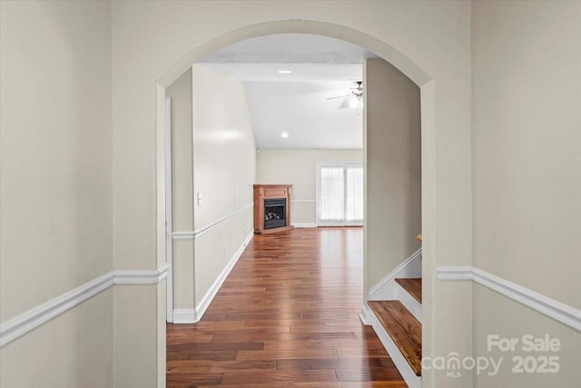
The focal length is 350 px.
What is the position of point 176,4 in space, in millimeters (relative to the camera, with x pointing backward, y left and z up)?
(-1781, 579, 960)

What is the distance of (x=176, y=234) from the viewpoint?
11.0 feet

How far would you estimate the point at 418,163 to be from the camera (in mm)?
3279

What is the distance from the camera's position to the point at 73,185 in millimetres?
1442

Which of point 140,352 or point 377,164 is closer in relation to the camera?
point 140,352

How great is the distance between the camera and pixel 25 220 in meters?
1.18

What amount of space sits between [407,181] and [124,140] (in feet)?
8.04

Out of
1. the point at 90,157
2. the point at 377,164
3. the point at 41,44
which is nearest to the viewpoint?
the point at 41,44

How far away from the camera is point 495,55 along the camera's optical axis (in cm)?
162

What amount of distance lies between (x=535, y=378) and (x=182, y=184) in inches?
114

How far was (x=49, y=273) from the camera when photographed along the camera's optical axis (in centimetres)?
131

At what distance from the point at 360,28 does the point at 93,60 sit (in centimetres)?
130

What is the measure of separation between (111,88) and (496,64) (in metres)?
1.84

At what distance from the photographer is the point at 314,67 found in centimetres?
429

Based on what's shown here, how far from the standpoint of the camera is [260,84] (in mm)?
6867

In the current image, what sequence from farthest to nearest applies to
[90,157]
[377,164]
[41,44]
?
1. [377,164]
2. [90,157]
3. [41,44]

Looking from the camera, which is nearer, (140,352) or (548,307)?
(548,307)

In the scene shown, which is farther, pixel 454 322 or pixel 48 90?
pixel 454 322

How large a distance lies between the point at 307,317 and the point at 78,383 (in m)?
2.22

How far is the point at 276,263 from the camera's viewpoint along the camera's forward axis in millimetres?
5758

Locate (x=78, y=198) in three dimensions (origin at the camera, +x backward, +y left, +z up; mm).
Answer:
(-1479, 895, -19)

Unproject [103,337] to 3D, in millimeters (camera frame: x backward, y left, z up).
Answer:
(-1691, 900, -692)

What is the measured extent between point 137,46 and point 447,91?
1.60 metres
